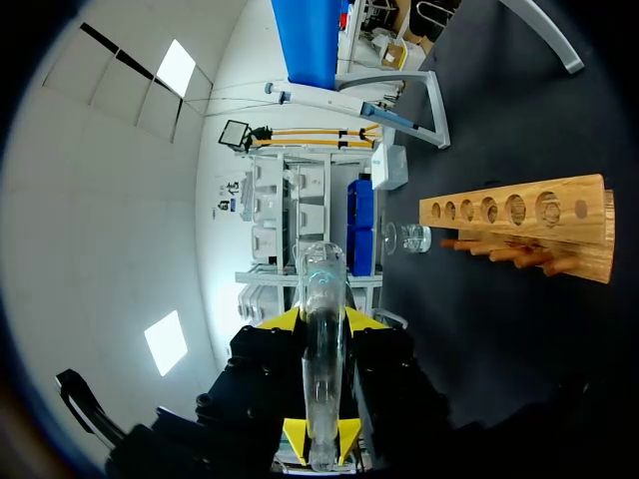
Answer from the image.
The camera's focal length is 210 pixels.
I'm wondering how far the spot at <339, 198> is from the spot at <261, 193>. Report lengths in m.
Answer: Straight line: 0.89 m.
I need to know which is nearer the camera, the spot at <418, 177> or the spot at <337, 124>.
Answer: Closer: the spot at <418, 177>
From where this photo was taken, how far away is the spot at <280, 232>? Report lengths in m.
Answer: It's 1.83 m away.
